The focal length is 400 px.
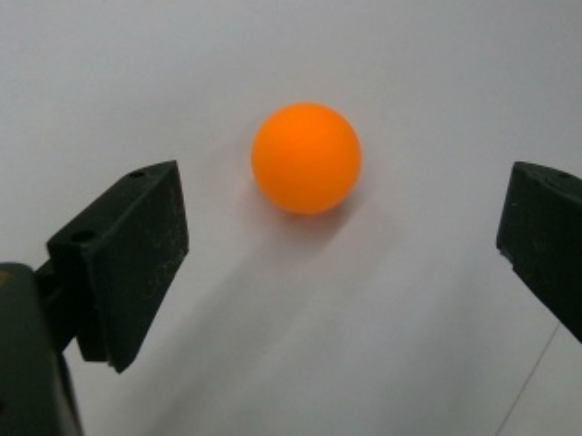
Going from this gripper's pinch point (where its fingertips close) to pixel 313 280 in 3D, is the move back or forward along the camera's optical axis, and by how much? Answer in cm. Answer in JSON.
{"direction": "forward", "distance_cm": 3.9}

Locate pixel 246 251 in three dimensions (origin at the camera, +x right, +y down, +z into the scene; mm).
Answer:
(-16, 13, 149)

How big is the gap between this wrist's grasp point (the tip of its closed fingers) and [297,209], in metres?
0.034

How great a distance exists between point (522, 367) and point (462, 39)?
0.561 ft

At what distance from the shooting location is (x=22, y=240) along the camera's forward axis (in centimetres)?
14.5

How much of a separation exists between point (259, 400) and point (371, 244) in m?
0.070

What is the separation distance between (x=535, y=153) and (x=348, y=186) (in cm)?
10.9

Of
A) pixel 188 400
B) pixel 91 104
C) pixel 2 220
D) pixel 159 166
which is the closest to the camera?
pixel 159 166

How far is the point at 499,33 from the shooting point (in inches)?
8.52

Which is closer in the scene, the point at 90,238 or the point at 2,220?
the point at 90,238

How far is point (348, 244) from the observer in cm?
15.4

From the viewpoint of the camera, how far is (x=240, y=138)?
17.0 cm

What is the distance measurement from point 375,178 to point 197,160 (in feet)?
0.245

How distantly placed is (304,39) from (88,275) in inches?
6.70

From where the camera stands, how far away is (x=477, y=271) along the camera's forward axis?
15.3cm

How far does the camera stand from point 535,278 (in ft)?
0.280

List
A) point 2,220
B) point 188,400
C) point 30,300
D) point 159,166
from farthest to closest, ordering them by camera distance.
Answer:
point 2,220, point 188,400, point 159,166, point 30,300

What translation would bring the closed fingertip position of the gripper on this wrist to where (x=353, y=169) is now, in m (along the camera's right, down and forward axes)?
(0.010, -0.012, 0.029)

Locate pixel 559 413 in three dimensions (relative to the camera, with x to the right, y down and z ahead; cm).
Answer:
(9.5, 6.9, 13.3)

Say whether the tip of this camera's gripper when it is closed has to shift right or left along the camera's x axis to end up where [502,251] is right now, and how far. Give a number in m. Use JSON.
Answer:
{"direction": "right", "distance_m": 0.042}

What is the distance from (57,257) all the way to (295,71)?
0.149 metres

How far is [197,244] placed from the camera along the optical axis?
5.86 inches

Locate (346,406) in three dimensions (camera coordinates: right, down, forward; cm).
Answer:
(1.9, 6.2, 12.9)

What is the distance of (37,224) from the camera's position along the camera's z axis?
148 millimetres

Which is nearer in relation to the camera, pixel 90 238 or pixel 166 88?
pixel 90 238

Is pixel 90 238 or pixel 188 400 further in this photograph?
pixel 188 400

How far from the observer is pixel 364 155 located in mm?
172
